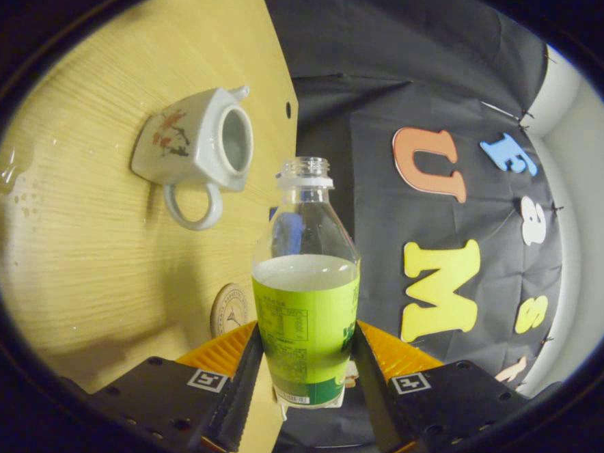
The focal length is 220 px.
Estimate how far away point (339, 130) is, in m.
0.747
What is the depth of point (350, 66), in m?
0.760
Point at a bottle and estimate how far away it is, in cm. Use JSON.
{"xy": [305, 257], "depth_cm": 10.2}
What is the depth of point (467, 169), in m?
0.724
